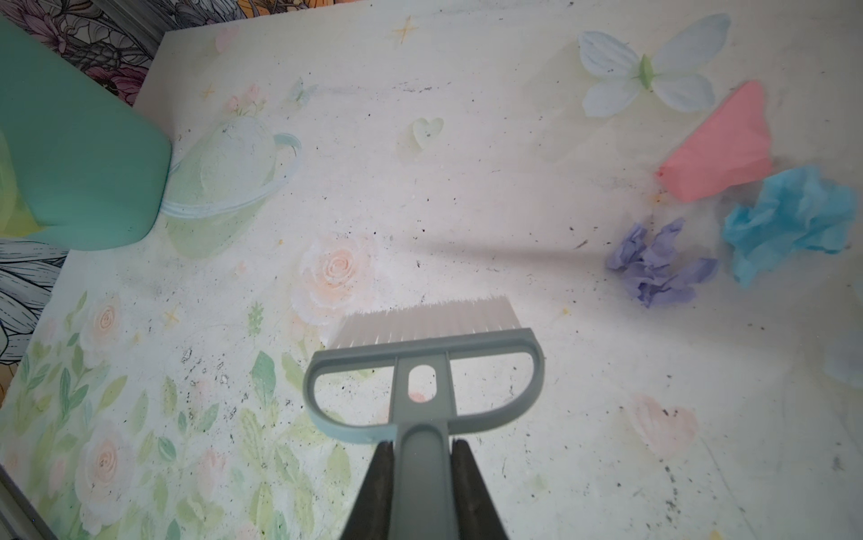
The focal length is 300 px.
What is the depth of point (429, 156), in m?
0.298
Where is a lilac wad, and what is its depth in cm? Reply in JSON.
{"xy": [659, 261], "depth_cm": 18.8}
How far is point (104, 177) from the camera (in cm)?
37.5
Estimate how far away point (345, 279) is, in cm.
30.0
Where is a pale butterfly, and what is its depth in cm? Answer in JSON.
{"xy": [648, 65], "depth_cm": 24.5}
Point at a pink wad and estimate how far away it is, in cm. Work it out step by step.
Position in the image: (719, 150)
Endpoints: (701, 125), (758, 180)
Size in pixels = √((758 - 701)² + (180 - 125)²) = 79 px
Physical size ≈ 5.3 cm
Depth = focal length · physical size / size in pixels = 300 · 5.3 / 79 = 20.1 cm
